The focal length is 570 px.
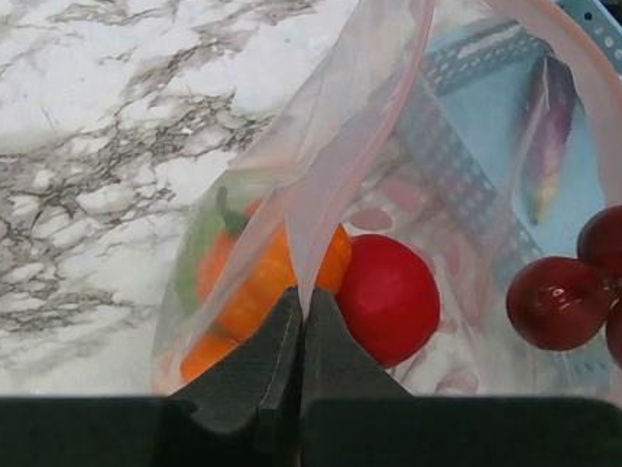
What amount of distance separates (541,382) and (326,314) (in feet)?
1.229

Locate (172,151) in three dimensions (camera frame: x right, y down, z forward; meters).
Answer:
(-0.109, -0.065, 0.452)

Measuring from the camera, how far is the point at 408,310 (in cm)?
30.6

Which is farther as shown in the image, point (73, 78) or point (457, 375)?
point (73, 78)

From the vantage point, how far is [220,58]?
1.613 feet

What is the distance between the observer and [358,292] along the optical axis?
0.310 metres

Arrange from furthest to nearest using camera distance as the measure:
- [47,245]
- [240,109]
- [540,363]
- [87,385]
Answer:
[240,109], [540,363], [47,245], [87,385]

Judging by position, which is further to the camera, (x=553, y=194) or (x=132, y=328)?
(x=553, y=194)

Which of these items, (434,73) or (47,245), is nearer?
(47,245)

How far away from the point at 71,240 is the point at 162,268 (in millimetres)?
67

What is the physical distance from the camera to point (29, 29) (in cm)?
46.9

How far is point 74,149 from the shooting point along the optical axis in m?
0.438

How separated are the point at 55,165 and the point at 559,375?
421 mm

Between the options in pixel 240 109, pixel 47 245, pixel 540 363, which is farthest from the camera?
pixel 240 109

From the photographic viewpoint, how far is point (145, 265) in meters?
0.415

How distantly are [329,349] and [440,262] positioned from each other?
1.215 feet

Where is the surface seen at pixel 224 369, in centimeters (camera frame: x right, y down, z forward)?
(-1.4, 2.2, 9.2)

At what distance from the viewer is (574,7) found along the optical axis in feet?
1.620

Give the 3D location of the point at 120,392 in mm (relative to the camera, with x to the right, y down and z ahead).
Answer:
(-126, 106, 382)

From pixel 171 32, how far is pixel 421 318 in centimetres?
33.9

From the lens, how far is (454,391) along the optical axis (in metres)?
0.421

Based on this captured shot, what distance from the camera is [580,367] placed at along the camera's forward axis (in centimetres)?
44.0

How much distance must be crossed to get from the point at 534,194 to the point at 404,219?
0.399ft
